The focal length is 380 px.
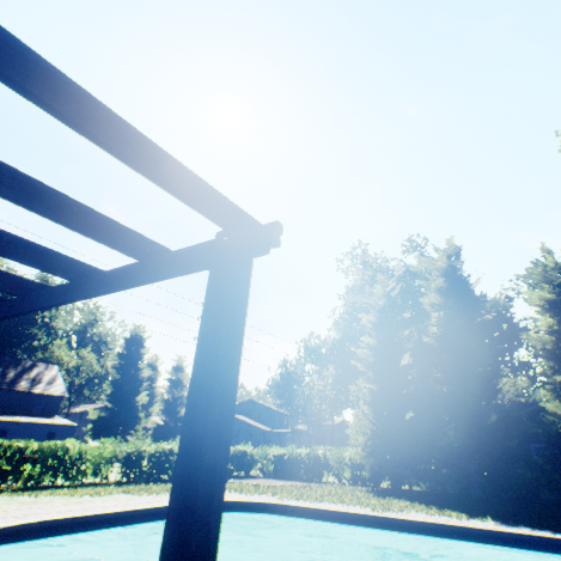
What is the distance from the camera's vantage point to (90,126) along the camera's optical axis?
154 cm

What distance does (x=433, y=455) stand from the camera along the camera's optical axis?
18.8 meters

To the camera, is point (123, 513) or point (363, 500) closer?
point (123, 513)

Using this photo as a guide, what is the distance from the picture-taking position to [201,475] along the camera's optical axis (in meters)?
1.65

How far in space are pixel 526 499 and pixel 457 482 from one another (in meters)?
3.40

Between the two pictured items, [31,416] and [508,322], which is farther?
[31,416]

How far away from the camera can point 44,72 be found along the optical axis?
1.43 m

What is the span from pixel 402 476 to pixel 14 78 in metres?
25.4

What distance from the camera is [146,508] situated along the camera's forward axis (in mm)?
13231

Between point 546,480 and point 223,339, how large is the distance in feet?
76.4

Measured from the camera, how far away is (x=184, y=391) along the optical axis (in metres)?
69.7

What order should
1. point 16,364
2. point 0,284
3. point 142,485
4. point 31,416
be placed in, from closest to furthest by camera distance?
point 0,284
point 142,485
point 31,416
point 16,364

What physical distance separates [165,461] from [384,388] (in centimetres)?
1310

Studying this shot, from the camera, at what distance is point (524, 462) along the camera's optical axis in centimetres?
1799

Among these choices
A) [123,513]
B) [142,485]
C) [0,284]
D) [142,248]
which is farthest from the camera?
[142,485]

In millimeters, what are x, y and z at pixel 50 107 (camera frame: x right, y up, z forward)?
(-815, 629, 1442)

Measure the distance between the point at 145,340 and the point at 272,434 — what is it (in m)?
32.0

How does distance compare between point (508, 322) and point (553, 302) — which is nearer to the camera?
point (553, 302)

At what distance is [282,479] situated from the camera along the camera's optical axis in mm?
26226

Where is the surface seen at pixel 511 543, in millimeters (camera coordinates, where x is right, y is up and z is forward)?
(6513, -7347, 10481)

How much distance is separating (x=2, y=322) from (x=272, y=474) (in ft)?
159

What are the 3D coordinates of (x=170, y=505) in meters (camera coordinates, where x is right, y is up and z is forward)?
(-0.44, -0.92, 1.69)

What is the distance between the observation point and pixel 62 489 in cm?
1694
